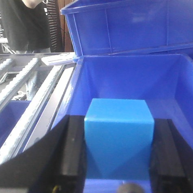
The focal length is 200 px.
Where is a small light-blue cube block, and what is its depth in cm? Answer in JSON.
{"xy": [119, 134], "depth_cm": 9.9}
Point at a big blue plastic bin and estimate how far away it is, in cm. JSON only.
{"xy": [190, 105], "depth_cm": 58.7}
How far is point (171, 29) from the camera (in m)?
0.643
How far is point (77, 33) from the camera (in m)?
0.640
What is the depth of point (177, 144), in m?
0.090
